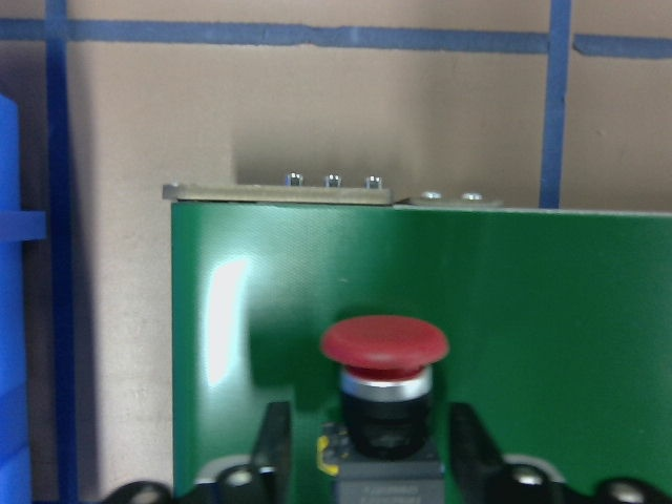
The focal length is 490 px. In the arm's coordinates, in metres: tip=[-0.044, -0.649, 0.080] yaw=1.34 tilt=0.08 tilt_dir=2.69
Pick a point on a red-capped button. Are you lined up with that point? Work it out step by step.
Red-capped button: at (374, 341)
Spot straight below the gripper: (376, 428)
Error right in the image ≈ 0.000 m
Error up in the image ≈ 0.031 m
Image right, in the arm's axes = (cos(yaw), sin(yaw)) = (cos(1.34), sin(1.34)) = (0.229, 0.973)
Image up, in the arm's axes = (-sin(yaw), cos(yaw)) = (-0.973, 0.229)
Move = error right · image right + error up · image up = 0.000 · (0.229, 0.973) + 0.031 · (-0.973, 0.229) = (-0.030, 0.007) m
Goal = tip + move = (-0.044, -0.649) + (-0.030, 0.007) = (-0.074, -0.642) m
Distance to move = √((-0.030)² + 0.007²) = 0.031 m
Lined up (within 0.02 m)? 0.031 ≥ 0.02, so no
